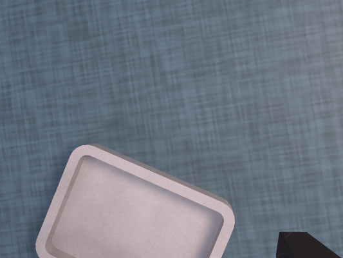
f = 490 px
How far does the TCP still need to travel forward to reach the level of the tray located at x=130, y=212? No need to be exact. The tray located at x=130, y=212: 0.14 m.
